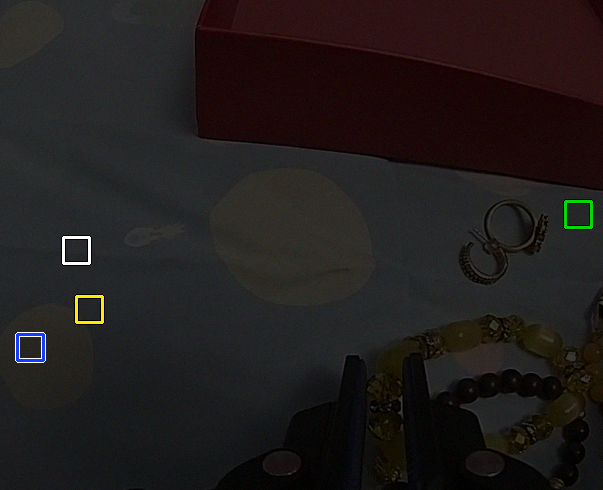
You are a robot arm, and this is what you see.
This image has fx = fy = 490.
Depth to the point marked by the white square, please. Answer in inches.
5.8

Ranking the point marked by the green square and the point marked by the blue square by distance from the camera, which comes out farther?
point marked by the green square

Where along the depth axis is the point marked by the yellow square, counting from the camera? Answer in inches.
5.5

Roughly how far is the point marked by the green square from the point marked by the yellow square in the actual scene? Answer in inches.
7.4

